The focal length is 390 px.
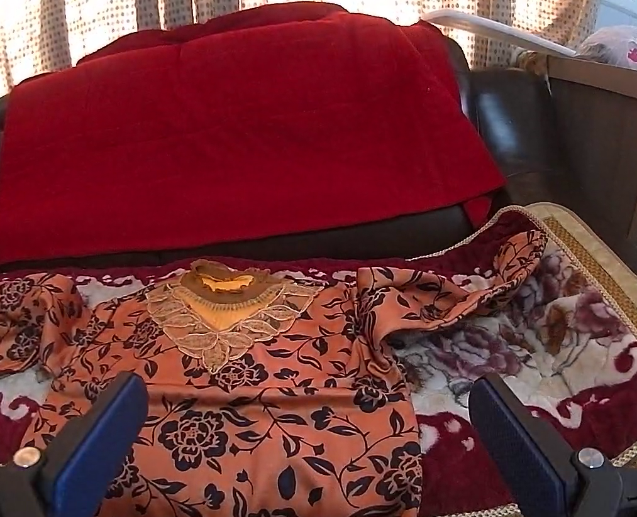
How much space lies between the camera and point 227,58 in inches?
30.99

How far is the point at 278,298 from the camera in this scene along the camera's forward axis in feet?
1.878

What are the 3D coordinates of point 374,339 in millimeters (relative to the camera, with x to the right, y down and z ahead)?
(64, 92, 429)

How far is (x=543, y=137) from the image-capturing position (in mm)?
864

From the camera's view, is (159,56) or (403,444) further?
(159,56)

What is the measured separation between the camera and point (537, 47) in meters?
0.785

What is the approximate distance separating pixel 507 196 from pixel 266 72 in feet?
1.946

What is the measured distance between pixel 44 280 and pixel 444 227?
2.442ft

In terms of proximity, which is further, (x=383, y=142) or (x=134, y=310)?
(x=383, y=142)

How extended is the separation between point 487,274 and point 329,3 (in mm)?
828

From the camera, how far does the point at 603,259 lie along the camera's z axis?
52.0 cm

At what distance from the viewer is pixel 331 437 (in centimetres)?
36.2

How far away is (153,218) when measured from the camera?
0.767 m

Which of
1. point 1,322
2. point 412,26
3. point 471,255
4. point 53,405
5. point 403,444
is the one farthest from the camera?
point 412,26

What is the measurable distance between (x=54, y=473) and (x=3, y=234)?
3.377 ft

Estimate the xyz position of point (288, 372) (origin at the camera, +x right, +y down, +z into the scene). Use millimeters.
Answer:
(-36, 137, 449)

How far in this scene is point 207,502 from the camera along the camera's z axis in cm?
31.6
